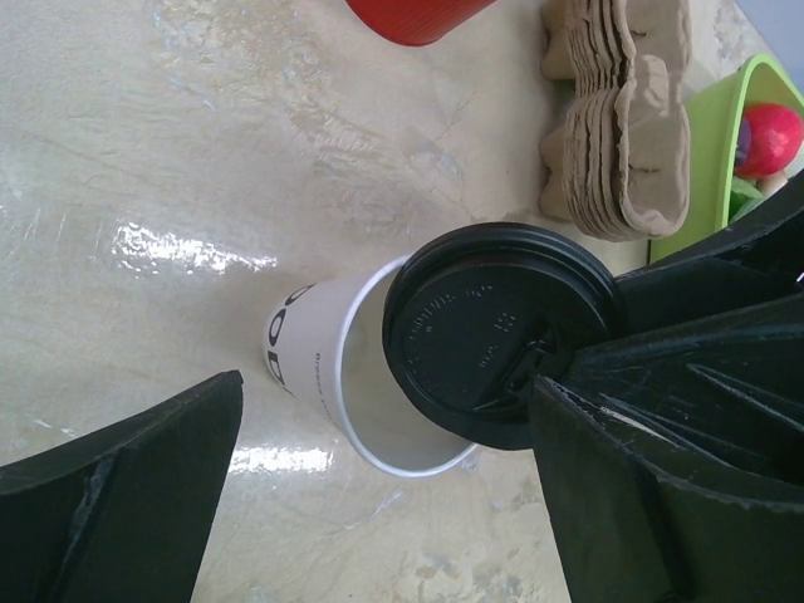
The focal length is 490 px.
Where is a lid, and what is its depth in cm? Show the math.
Pixel: (493, 307)
Edges: (422, 413), (561, 236)
Size in the image = sqrt((561 - 422)^2 + (413 - 236)^2) = 225 px
True size ≈ 7.8 cm
Distance from the camera = focal length * true size / size in the image = 490 * 7.8 / 225 = 17.0 cm
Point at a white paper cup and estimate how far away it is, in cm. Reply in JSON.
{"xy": [322, 342], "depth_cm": 17.8}
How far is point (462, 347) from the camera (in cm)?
16.7
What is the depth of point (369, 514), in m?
0.306
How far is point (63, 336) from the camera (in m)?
0.211
